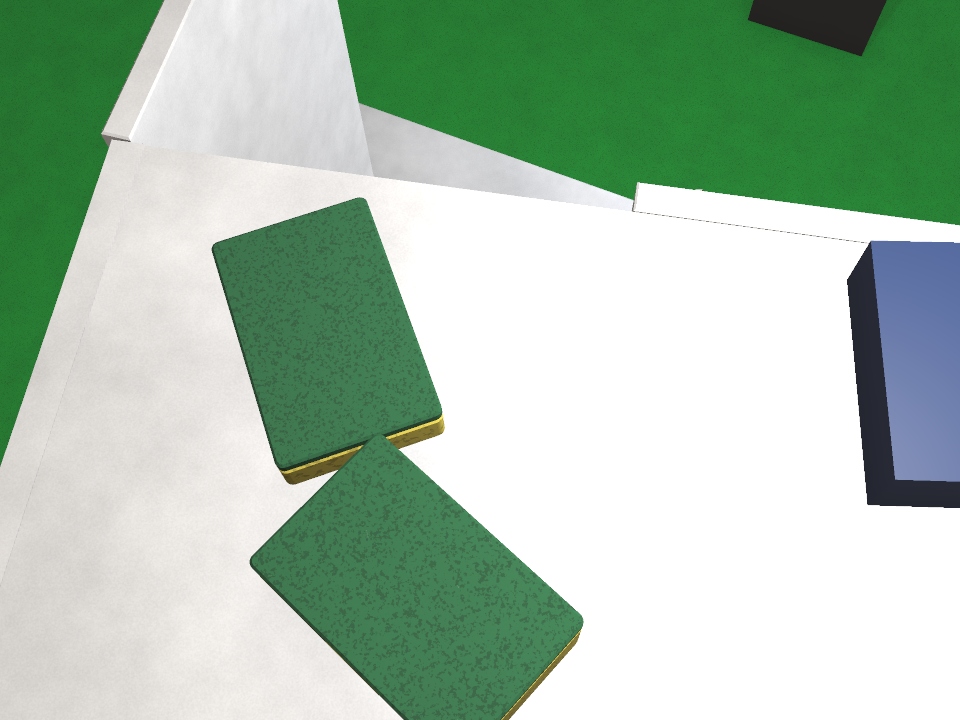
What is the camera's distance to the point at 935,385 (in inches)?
16.23

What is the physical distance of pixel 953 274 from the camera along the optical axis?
0.429 meters

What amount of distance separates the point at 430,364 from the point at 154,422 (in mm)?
110

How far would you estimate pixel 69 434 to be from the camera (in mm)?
449

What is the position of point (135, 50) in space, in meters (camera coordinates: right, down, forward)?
(-0.670, -0.602, 2.241)

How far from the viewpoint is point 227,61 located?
58.3cm

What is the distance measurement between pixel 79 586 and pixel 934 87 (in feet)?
6.866

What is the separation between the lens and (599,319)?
0.462m

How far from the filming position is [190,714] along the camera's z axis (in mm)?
408

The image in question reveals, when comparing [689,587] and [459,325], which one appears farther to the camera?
[459,325]

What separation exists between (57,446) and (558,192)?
733 millimetres

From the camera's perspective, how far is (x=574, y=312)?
46.4cm

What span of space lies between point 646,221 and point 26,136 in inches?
77.24

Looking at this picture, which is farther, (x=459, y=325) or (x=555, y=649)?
(x=459, y=325)

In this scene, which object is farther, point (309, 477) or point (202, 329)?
point (202, 329)

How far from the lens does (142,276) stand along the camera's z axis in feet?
1.557

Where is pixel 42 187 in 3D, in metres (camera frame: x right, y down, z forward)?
(-0.808, -0.319, 2.127)
